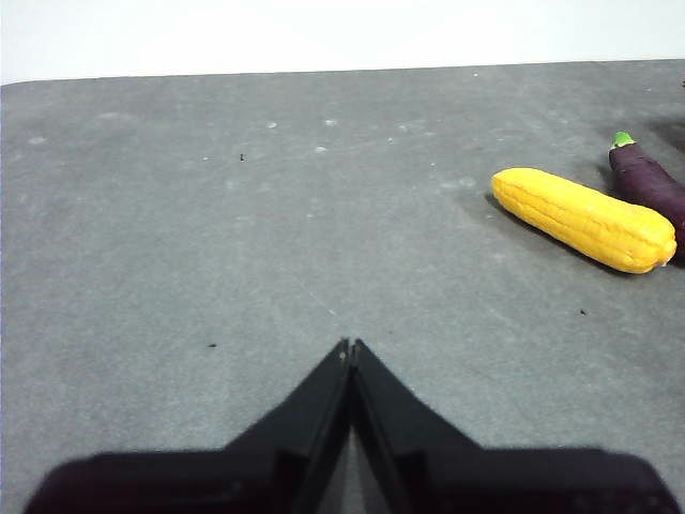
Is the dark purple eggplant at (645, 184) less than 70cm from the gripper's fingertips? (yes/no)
yes
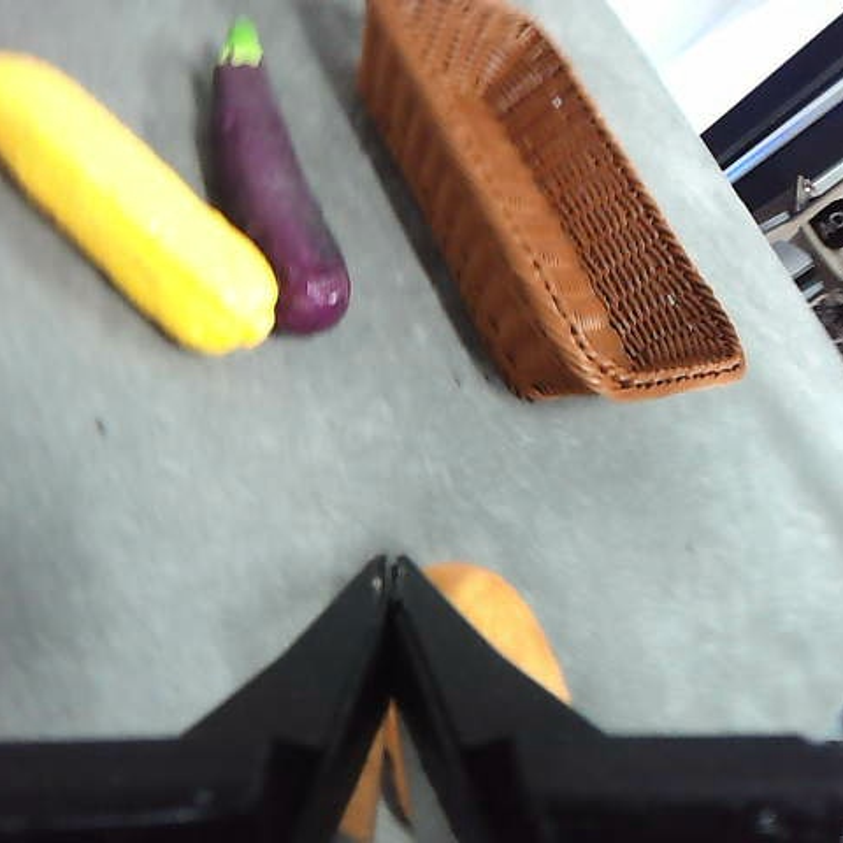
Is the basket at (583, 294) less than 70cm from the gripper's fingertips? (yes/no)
yes
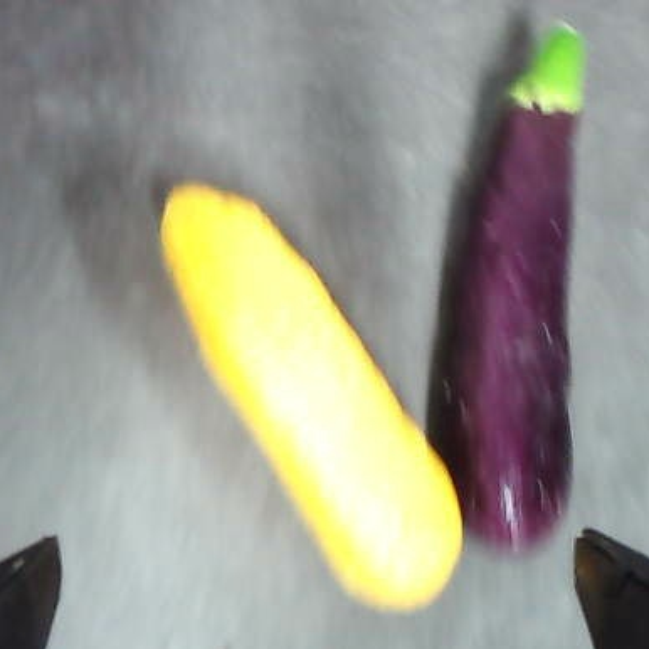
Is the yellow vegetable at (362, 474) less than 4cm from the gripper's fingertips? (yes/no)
no
